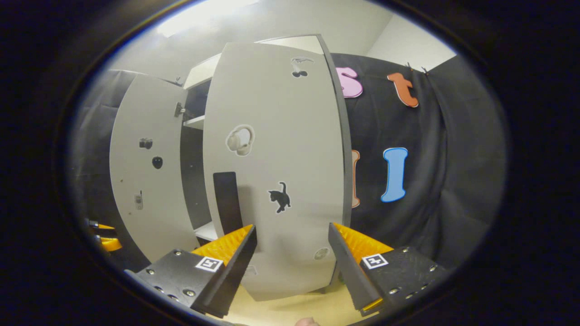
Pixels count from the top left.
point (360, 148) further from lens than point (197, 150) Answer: Yes
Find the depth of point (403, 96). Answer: 22.9 inches
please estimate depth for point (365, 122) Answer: 24.8 inches
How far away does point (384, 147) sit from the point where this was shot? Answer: 24.4 inches
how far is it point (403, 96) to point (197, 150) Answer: 44.0 inches
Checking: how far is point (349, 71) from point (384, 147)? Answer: 21.3 inches
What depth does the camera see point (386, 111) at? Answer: 23.9 inches
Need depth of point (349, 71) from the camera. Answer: 24.9 inches
